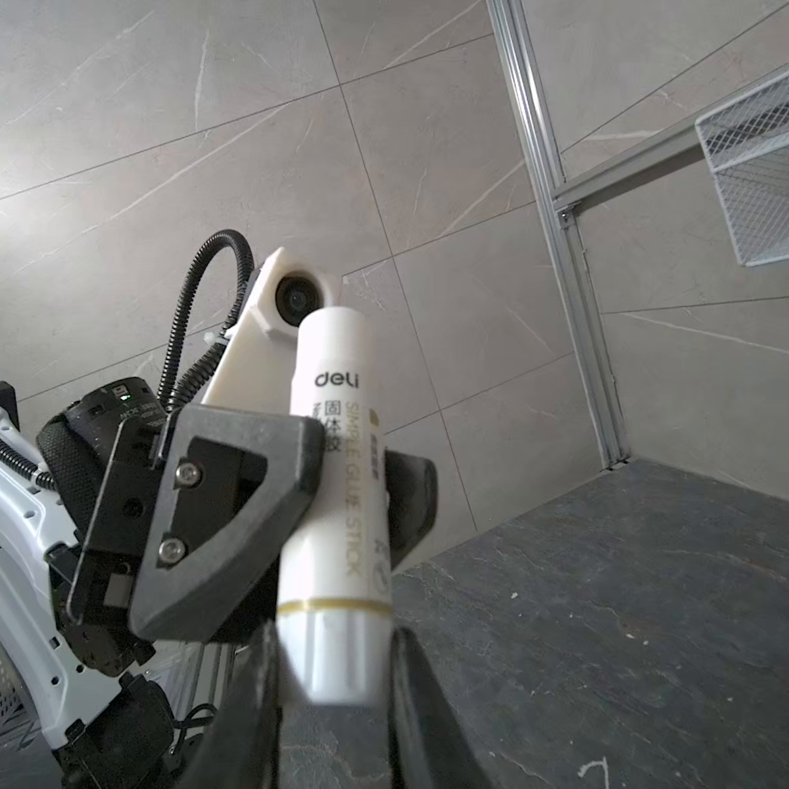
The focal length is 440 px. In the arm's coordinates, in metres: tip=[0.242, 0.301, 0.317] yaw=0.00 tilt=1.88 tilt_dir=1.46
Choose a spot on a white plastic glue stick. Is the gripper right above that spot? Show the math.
White plastic glue stick: pixel (335, 382)
Spot straight below the gripper: (333, 647)
Offset right in the picture ~ 0.015 m
Offset up in the picture ~ 0.025 m
Picture right, in the arm's axes = (cos(yaw), sin(yaw)) = (cos(0.00), sin(0.00)) = (1.000, 0.000)
Picture up, in the arm's axes = (-sin(yaw), cos(yaw)) = (0.000, 1.000)
Move = offset right * picture right + offset up * picture up = 0.015 * (1.000, 0.000) + 0.025 * (0.000, 1.000) = (0.015, 0.025) m
Goal = tip + move = (0.242, 0.301) + (0.015, 0.025) = (0.257, 0.326) m
Distance to move = sqrt(0.015**2 + 0.025**2) = 0.029 m
Lined up (within 0.02 m)? 0.029 >= 0.02, so no
